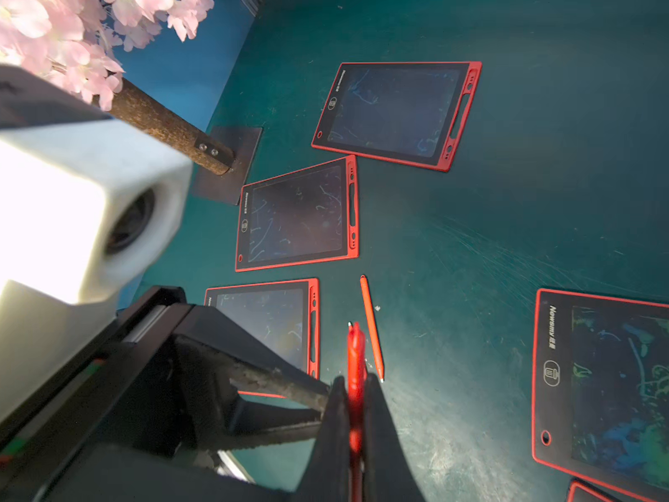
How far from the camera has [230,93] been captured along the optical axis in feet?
1.954

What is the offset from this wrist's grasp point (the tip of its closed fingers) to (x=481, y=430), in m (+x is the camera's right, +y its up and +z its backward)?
(0.141, -0.120, -0.184)

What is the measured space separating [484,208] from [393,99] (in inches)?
7.95

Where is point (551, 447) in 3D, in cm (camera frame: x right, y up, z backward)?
(19.7, -16.5, -25.3)

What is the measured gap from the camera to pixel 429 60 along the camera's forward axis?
383 millimetres

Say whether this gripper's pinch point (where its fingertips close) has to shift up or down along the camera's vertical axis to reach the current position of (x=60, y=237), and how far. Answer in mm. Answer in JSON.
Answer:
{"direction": "up", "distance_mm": 48}

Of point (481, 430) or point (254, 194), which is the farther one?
point (254, 194)

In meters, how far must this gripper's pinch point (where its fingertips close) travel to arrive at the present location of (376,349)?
0.258

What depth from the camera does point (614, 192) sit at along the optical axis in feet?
0.852

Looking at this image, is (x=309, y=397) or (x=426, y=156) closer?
(x=309, y=397)

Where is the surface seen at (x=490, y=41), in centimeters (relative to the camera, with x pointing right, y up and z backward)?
(20.6, 25.8, -34.6)

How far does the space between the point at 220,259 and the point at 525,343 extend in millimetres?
459

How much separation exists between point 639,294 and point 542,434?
14.8cm

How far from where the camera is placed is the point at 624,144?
26.2 centimetres

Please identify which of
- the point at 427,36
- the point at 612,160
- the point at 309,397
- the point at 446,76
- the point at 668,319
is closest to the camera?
the point at 309,397

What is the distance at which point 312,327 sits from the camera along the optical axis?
0.393 m

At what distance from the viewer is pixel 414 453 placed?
306 millimetres

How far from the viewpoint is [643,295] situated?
0.787 ft

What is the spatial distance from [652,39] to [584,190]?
168mm

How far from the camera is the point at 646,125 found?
0.839ft

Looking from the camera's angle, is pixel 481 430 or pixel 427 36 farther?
pixel 427 36

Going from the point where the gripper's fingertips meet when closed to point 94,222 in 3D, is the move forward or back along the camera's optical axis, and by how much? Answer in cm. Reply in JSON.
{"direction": "back", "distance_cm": 4.0}

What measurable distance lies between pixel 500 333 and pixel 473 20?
385 millimetres

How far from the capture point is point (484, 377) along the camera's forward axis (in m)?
0.287

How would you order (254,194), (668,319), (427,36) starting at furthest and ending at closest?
(254,194), (427,36), (668,319)

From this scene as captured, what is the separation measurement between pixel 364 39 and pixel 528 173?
0.334 m

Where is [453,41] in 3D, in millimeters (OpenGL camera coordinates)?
(167, 275, -371)
